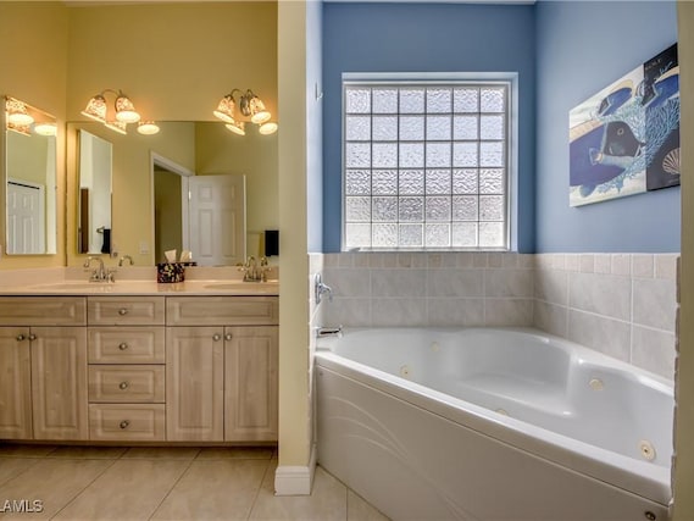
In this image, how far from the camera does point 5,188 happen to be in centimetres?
194

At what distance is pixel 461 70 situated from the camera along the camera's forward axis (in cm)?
229

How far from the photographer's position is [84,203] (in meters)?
2.31

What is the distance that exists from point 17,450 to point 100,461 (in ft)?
1.71

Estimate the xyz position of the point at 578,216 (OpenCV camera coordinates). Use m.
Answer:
(1.28, -0.24, 1.84)

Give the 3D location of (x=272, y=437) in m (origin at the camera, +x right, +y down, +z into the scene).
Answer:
(-0.38, 0.91, 1.73)

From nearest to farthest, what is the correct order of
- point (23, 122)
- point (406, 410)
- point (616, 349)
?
point (406, 410) → point (616, 349) → point (23, 122)

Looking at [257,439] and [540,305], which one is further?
[540,305]

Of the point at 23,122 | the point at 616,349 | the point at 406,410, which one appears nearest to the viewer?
the point at 406,410

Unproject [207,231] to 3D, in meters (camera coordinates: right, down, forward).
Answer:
(-0.95, -0.20, 2.30)

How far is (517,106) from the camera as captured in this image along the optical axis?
90.0 inches

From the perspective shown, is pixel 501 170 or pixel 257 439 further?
pixel 501 170

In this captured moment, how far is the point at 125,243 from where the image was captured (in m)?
2.32

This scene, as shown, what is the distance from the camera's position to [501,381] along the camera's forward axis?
78.3 inches

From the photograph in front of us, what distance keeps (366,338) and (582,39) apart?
205 centimetres

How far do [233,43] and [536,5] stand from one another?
2.05 metres

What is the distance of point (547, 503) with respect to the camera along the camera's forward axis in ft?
2.97

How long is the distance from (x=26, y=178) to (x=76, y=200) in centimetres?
29

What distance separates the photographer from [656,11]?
1.37 m

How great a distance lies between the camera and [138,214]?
2311 mm

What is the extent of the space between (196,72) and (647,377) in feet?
9.79

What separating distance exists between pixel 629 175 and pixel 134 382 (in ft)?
8.44

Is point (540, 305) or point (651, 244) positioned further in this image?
point (540, 305)
